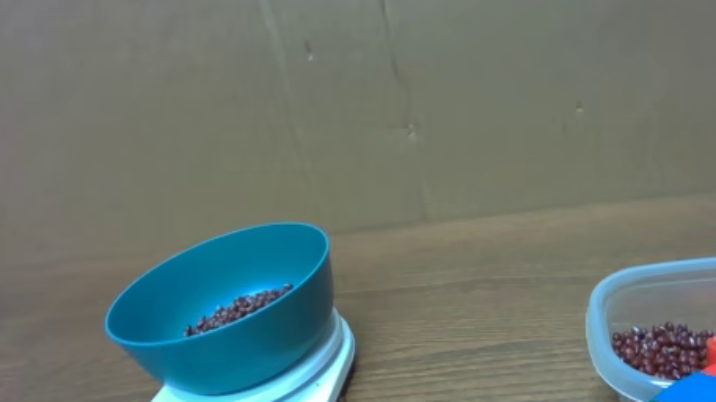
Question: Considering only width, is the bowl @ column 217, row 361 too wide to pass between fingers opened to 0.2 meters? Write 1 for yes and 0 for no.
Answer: 0

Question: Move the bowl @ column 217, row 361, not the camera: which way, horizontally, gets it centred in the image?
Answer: right

